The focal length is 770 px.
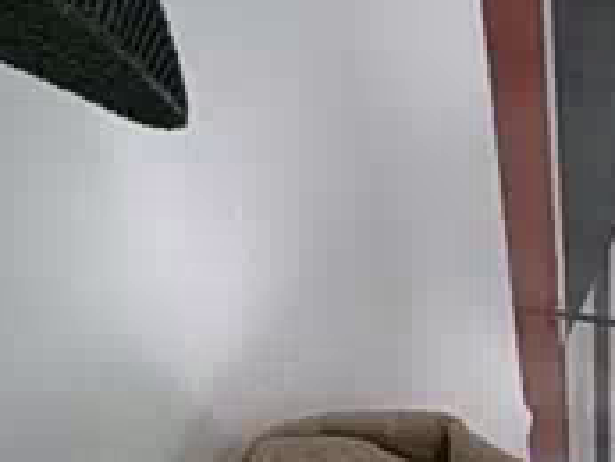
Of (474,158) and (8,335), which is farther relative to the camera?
(474,158)

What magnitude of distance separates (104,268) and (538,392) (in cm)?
376.8

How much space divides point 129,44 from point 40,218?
119 millimetres

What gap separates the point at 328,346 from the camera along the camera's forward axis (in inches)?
16.61

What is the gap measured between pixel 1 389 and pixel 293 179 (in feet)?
0.535

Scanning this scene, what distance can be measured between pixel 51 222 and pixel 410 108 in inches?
9.79

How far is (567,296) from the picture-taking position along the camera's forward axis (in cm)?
383.4

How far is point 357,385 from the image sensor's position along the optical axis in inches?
17.82

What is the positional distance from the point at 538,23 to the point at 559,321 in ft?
5.080

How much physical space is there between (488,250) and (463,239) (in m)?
0.052

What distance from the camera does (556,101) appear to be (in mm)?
3330

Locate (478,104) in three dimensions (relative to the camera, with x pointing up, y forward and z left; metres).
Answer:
(0.091, 0.549, -0.122)

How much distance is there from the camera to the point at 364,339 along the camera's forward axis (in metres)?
0.452

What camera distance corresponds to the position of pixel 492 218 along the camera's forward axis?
1.981ft

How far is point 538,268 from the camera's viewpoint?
3.530 metres

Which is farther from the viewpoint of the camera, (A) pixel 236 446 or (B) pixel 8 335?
(A) pixel 236 446

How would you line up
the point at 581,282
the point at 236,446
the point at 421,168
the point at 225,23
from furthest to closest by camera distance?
the point at 581,282 → the point at 421,168 → the point at 236,446 → the point at 225,23

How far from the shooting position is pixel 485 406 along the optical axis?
0.638 m

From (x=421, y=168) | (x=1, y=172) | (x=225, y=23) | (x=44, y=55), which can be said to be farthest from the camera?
(x=421, y=168)

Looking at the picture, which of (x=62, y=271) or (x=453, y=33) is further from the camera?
(x=453, y=33)

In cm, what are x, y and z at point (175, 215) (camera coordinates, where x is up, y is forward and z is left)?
(0.5, 32.2, 4.9)

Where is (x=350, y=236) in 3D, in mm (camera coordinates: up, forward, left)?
(-3, 428, -25)

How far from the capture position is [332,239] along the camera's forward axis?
1.362 feet
